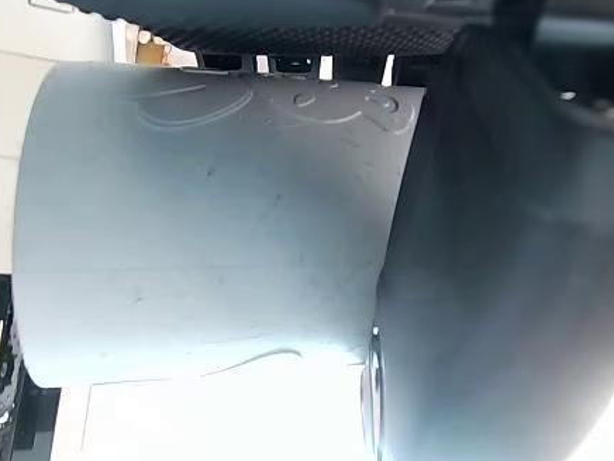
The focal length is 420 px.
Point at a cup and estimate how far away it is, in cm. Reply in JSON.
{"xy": [197, 220], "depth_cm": 7.4}
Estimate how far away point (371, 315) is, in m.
0.076
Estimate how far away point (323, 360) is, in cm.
8.1
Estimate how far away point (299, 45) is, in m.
0.079
